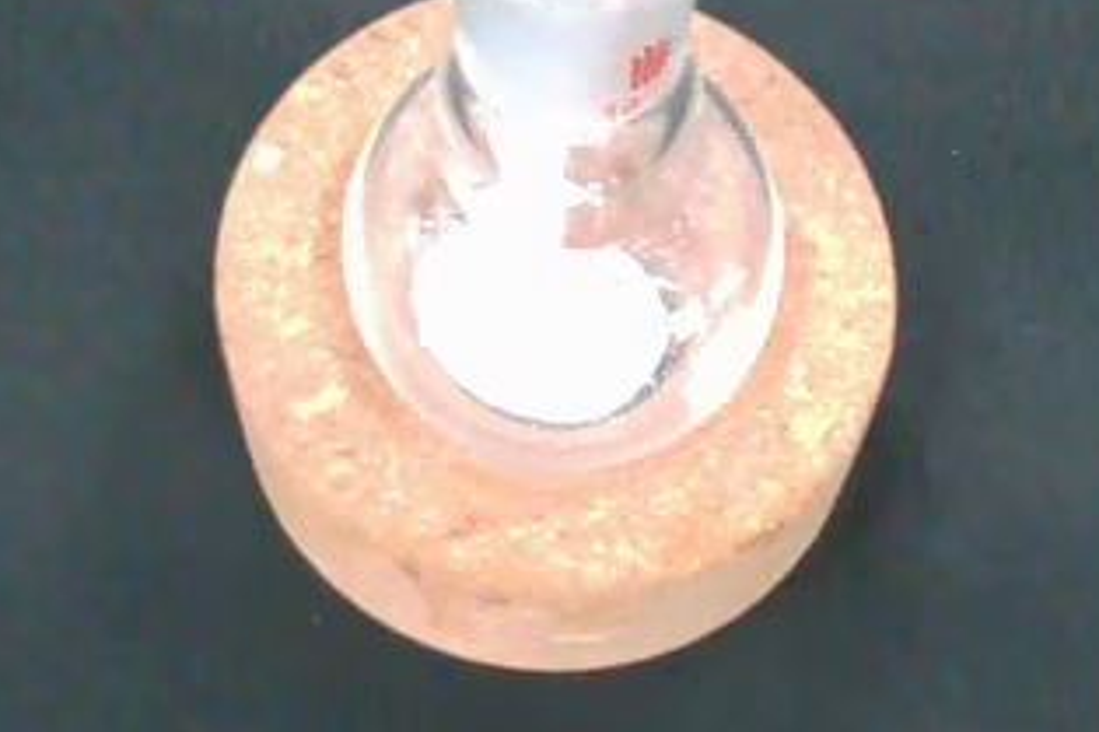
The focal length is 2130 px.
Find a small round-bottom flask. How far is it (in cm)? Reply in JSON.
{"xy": [561, 225], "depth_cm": 22.5}
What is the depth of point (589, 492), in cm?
23.4
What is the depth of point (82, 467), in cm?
26.1
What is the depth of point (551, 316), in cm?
23.2
